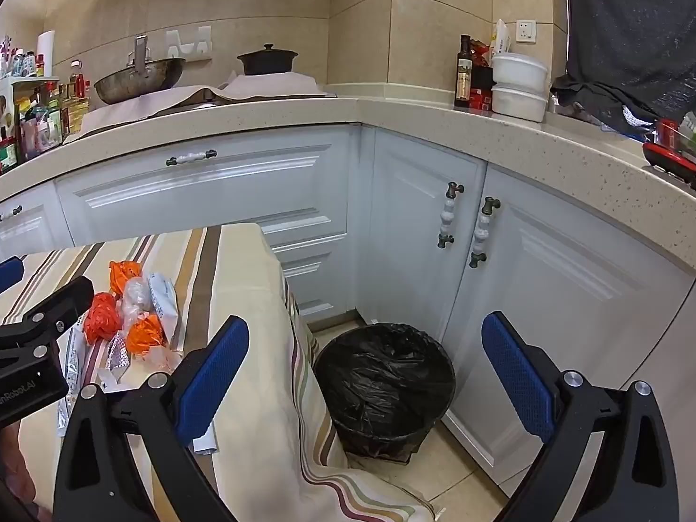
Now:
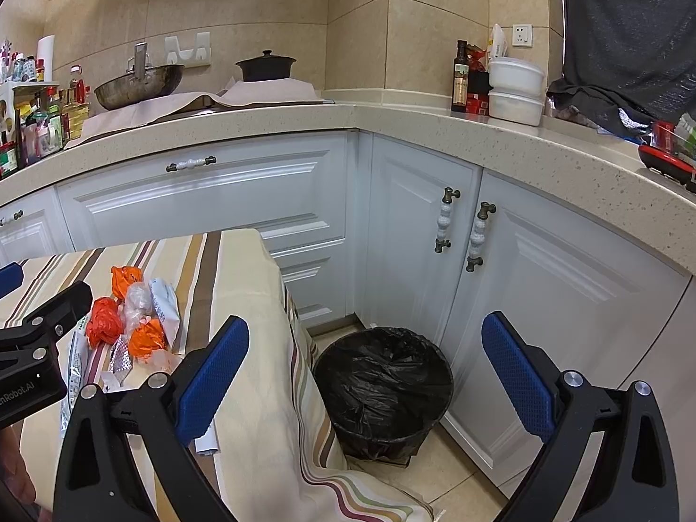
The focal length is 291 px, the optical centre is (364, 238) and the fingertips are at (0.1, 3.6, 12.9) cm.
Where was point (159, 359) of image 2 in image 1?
[156, 356]
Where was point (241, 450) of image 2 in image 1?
[240, 449]
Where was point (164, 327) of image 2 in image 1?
[162, 323]
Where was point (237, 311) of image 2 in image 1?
[237, 309]
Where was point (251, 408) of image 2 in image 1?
[250, 406]
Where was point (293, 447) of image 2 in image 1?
[293, 446]
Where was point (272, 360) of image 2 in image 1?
[271, 357]
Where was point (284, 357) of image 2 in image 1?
[285, 354]
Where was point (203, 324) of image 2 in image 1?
[202, 320]
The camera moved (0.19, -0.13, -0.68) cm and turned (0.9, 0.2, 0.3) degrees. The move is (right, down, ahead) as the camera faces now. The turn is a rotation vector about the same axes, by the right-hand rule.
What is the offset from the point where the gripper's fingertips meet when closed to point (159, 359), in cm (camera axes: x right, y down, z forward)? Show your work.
In image 1: (156, 356)
Lens distortion: too large to triangulate
Depth by eye ~ 20.9 cm
Right of the camera ~ -19.7 cm
Down from the camera ~ 11.7 cm
Offset = (right, down, depth) - fingertips = (-19.7, 11.7, 20.9) - (0.1, 3.6, 12.9) = (-19.8, 8.1, 8.0) cm
Is that point where the fingertips would close? no
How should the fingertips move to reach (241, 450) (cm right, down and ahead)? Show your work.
In image 1: (240, 449)
Lens distortion: too large to triangulate
Depth by eye ~ 17.4 cm
Right of the camera ~ -10.1 cm
Down from the camera ~ 17.4 cm
Offset = (right, down, depth) - fingertips = (-10.1, 17.4, 17.4) - (0.1, 3.6, 12.9) = (-10.2, 13.8, 4.5) cm
Is that point where the fingertips would close? no
